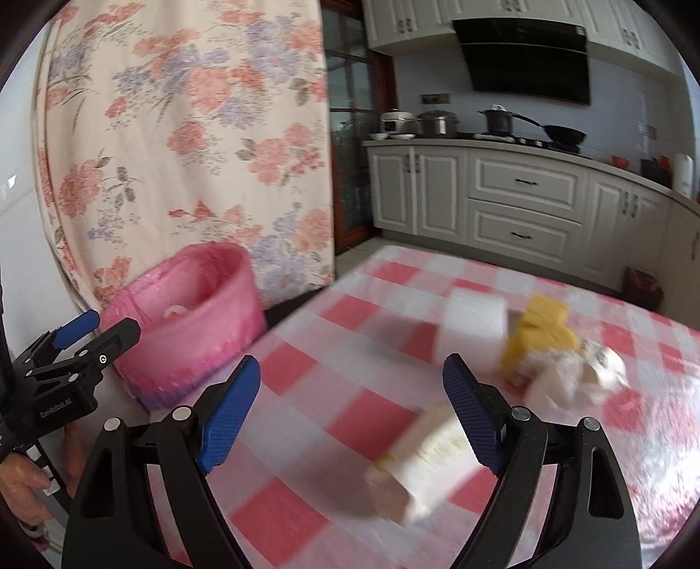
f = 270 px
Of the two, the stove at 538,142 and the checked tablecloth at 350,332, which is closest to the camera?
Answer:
The checked tablecloth, I think.
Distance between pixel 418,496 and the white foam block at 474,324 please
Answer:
I'd say 5.9 in.
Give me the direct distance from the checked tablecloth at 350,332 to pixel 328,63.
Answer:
Looks like 84.1 in.
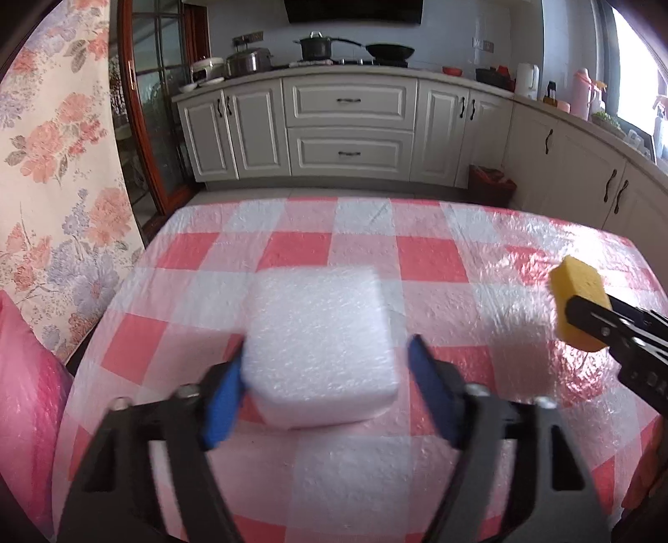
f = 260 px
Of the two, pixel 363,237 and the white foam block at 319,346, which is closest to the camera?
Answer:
The white foam block at 319,346, I think.
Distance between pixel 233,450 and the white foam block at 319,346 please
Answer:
I'd say 3.2 in.
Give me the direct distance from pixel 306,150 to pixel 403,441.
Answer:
Looks like 61.1 in.
